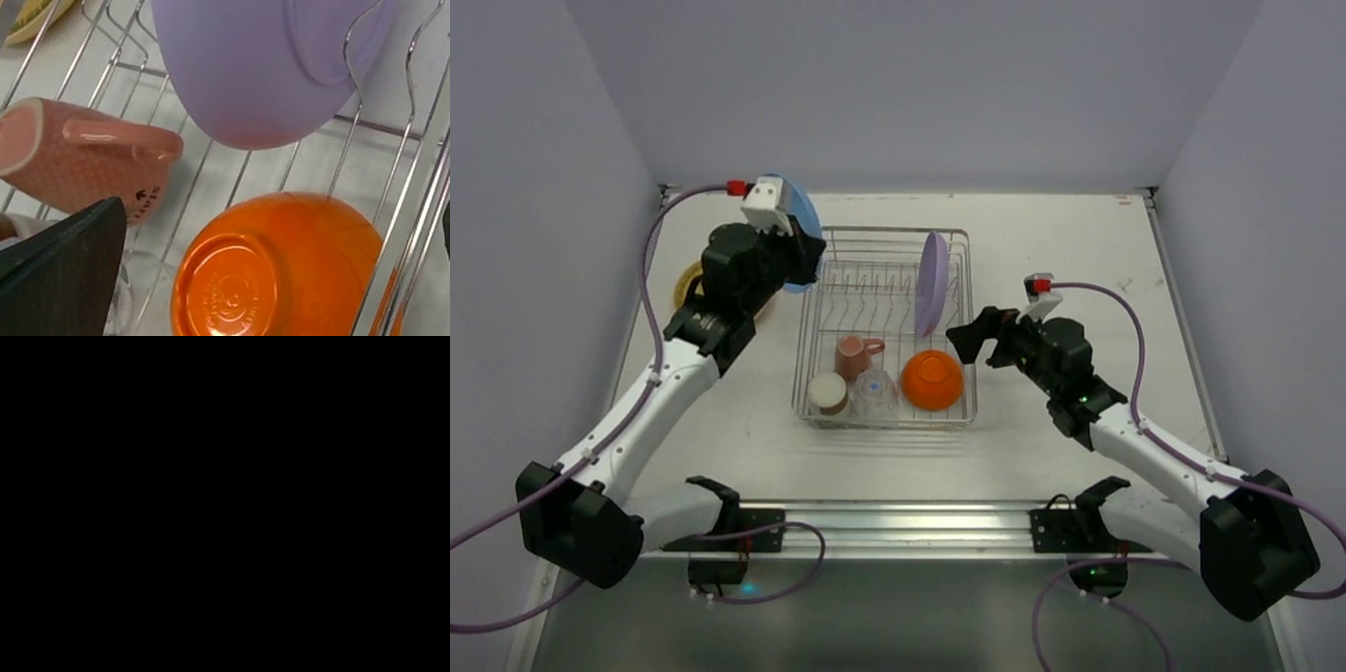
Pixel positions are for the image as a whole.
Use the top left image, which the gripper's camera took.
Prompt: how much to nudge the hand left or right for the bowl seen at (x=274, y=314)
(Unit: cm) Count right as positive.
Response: -0.3

